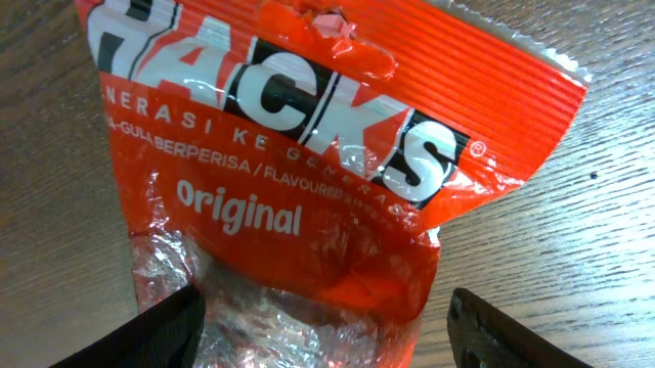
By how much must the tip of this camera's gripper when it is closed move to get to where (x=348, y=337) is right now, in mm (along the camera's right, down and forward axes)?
(7, 10, 1)

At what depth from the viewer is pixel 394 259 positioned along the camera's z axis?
0.092 metres

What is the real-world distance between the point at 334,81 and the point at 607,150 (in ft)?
0.257

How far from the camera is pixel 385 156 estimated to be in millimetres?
75

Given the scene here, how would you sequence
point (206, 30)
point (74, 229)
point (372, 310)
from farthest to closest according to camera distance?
1. point (74, 229)
2. point (372, 310)
3. point (206, 30)

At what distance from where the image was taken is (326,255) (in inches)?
3.46

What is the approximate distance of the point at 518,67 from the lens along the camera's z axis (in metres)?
0.072

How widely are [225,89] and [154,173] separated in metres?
0.029

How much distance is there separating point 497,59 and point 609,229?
7.0cm

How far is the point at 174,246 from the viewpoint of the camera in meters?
0.088

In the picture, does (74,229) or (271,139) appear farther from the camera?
(74,229)

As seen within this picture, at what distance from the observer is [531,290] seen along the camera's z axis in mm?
114

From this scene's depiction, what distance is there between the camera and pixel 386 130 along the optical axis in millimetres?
73

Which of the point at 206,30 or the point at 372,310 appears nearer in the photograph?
the point at 206,30

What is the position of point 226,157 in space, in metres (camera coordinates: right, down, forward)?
(-0.023, -0.006, 0.077)

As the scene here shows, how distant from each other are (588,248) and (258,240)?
0.102m

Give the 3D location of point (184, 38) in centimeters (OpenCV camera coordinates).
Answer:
(-3.0, -3.1, 7.1)

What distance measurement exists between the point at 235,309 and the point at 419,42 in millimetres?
81

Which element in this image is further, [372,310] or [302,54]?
[372,310]

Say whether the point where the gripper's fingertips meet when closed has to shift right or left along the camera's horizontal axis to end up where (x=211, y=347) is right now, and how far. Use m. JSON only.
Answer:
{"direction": "left", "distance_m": 0.033}

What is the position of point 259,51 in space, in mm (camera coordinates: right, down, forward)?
(-14, -28, 71)

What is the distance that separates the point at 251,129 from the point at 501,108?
56 millimetres

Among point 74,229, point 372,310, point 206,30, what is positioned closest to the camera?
point 206,30

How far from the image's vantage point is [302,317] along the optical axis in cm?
9.2

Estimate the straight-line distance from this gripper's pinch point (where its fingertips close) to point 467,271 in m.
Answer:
0.053

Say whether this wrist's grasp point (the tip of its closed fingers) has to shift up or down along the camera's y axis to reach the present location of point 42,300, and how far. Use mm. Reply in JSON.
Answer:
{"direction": "down", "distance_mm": 20}

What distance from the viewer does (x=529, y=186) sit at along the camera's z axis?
97 mm
